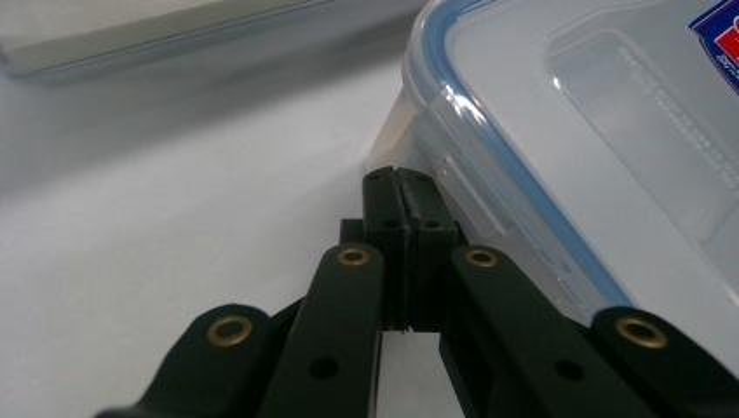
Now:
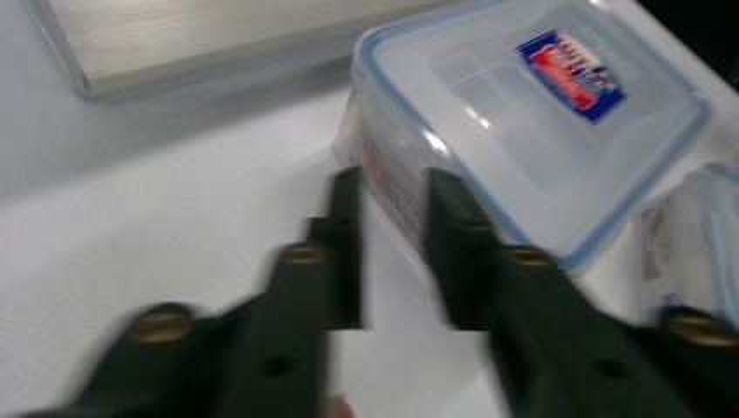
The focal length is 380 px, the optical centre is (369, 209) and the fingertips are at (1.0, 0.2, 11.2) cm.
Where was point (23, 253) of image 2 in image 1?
out of view
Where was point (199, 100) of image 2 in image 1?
[184, 80]
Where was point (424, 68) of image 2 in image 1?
[531, 62]
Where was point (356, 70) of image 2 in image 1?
[411, 64]
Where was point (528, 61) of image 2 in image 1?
[714, 50]
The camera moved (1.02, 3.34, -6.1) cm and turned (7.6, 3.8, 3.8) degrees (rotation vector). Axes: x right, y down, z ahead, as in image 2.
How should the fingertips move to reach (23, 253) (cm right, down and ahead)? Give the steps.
Match in image 1: out of view, so can't triangulate
Depth ~ 14.1 cm
Right of the camera ~ -13.0 cm
Down from the camera ~ 1.7 cm
From the fingertips = (right, down, depth) - fingertips = (-13.0, 1.7, 14.1) - (1.0, 0.2, 11.2) = (-14.0, 1.5, 2.9) cm
Would closing now pinch that exact spot? no
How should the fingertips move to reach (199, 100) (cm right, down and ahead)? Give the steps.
Match in image 1: (184, 80)
Lens distortion: small
Without the rotation = (184, 80) rotated by (-7.6, -3.8, -3.8) degrees = (152, 144)
Shift in x = 152 - 199 = -47 px
Pixels from centre = 152 - 369 = -217 px
Depth = (focal length * move right - pixels from centre * move ahead) / shift = (380 * 1.02 - (-217) * (-6.1)) / (-47) = (387.6 - 1323.7) / (-47) = -936.1 / (-47) = 19.9 cm
Right of the camera = (x - centre x) * depth / focal length = (199 - 369) * 19.9 / 380 = -8.9 cm
Down from the camera = (y - centre y) * depth / focal length = (100 - 209) * 19.9 / 380 = -5.7 cm
From the fingertips = (right, down, depth) - fingertips = (-8.9, -5.7, 19.9) - (1.0, 0.2, 11.2) = (-9.9, -5.9, 8.7) cm
Would closing now pinch that exact spot? no
